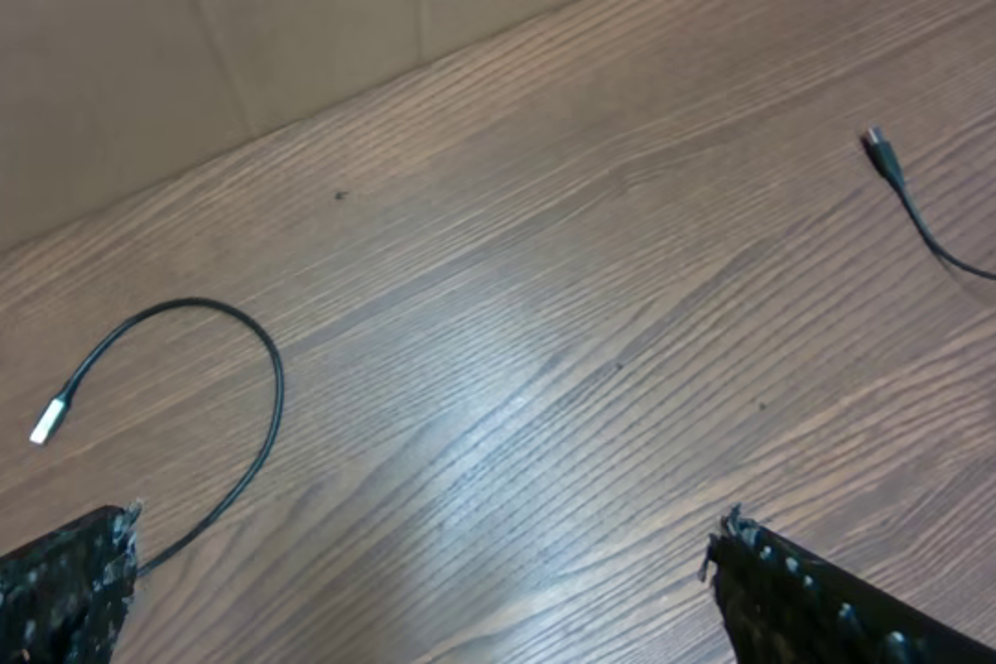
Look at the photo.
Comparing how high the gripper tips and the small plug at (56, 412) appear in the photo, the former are lower.
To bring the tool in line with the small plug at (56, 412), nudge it left.
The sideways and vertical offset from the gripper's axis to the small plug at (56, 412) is 25 cm to the left and 15 cm down.
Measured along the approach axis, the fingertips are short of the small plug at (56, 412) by 26 cm.
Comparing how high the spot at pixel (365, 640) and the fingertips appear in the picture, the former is lower.
